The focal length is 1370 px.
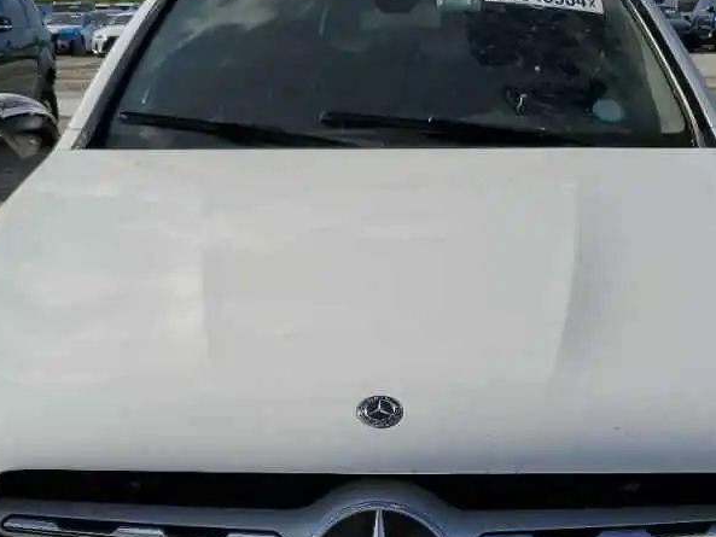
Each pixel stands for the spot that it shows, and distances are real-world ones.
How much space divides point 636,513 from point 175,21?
2.31m

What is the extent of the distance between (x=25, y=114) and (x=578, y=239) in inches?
73.6

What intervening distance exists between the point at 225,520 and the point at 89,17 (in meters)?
40.1

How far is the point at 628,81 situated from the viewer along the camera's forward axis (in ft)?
11.6

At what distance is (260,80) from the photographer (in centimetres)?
356

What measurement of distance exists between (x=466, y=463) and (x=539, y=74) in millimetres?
1850

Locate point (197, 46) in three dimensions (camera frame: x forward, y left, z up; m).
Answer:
(3.69, 0.43, 0.59)

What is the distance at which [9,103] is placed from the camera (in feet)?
12.7

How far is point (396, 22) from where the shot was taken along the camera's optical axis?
371 cm

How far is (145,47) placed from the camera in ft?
12.2

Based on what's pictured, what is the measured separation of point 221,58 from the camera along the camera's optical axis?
11.9ft

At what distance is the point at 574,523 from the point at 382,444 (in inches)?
11.7

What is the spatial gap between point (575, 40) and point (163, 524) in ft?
7.05

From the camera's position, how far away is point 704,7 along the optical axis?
3729 cm

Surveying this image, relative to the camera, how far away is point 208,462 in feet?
6.35

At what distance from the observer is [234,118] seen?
3.44 meters

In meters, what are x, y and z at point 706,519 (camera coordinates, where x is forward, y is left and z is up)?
(1.93, -0.50, -0.36)

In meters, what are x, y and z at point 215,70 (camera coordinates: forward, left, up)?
(3.60, 0.37, 0.51)
